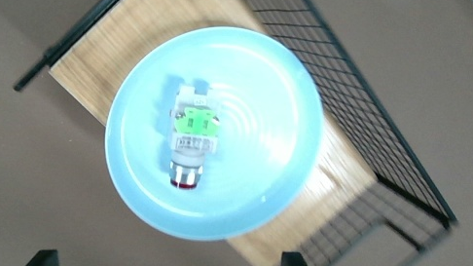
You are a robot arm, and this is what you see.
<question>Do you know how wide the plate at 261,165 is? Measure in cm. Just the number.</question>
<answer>18.0</answer>
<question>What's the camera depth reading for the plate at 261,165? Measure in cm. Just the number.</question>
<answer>33.2</answer>
